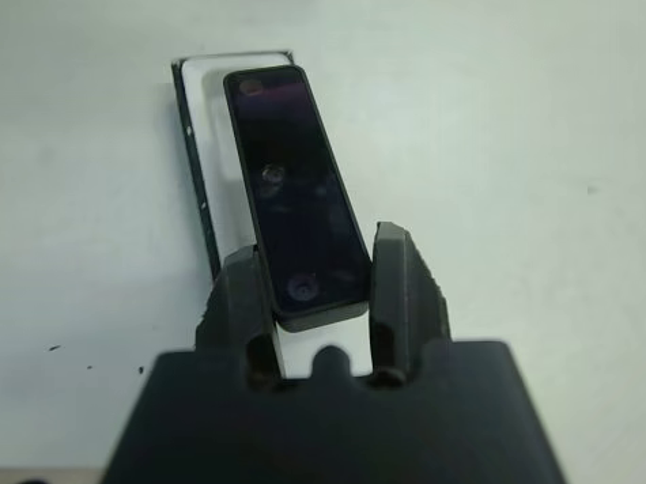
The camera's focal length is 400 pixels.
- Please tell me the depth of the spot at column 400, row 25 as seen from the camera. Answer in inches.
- 8.4 in.
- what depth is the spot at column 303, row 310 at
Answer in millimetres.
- 106 mm.
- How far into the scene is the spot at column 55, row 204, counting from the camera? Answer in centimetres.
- 16.8 cm.
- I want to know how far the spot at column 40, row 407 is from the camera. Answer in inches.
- 5.8 in.
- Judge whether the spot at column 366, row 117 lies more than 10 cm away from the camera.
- Yes.
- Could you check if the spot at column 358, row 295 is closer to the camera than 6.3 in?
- Yes.
